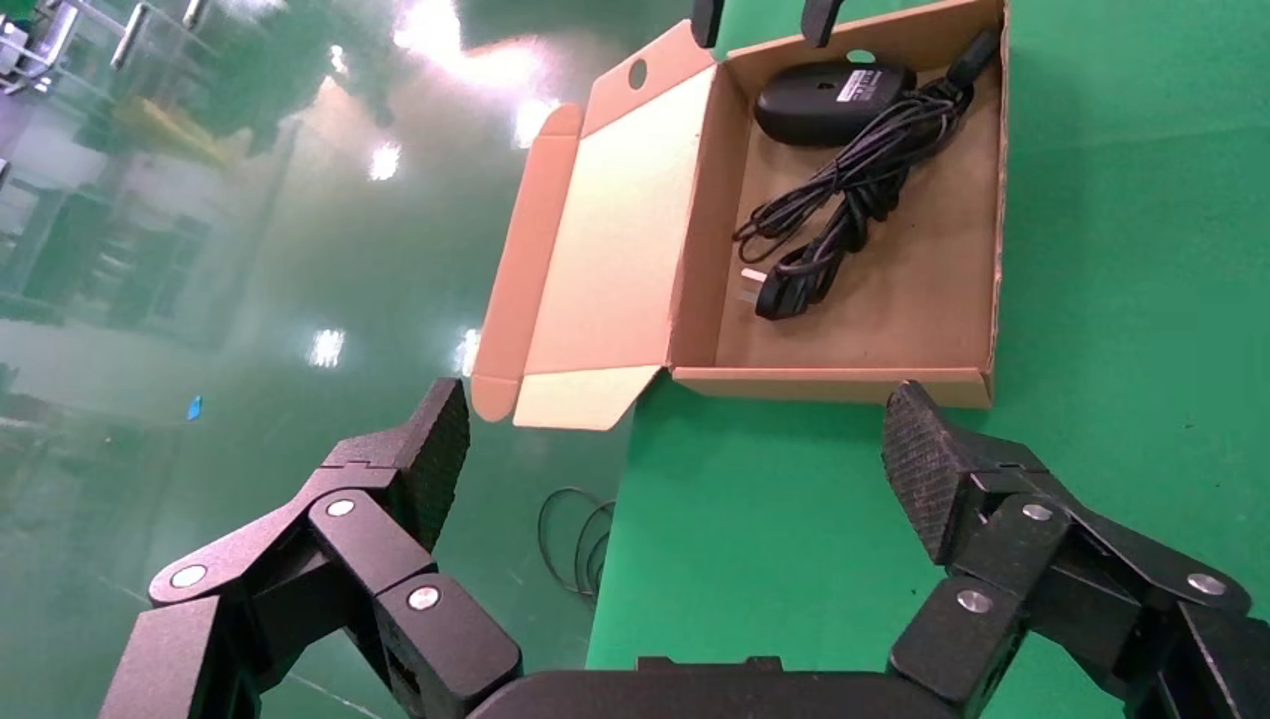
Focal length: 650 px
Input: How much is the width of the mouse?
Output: 2.2 inches
